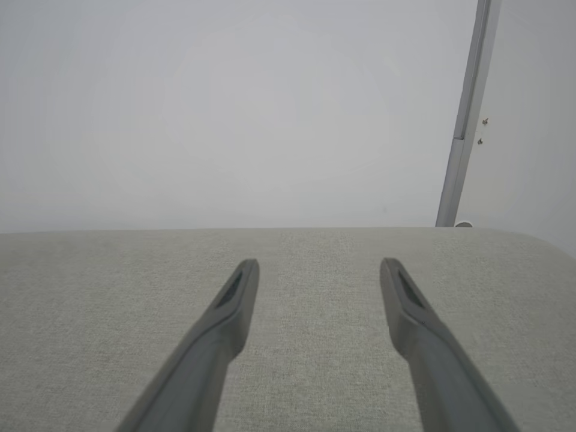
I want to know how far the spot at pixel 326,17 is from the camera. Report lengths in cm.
The camera is 44.1 centimeters from the spot at pixel 326,17.
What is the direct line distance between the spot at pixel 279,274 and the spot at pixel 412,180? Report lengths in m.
About 0.352 meters apart.
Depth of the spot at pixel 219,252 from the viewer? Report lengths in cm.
Maybe 38.4 centimeters.
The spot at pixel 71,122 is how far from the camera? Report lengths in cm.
Close to 53.2 centimeters.
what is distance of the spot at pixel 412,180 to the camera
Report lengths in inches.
Roughly 21.5 inches from the viewpoint.
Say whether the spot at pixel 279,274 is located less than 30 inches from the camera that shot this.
yes
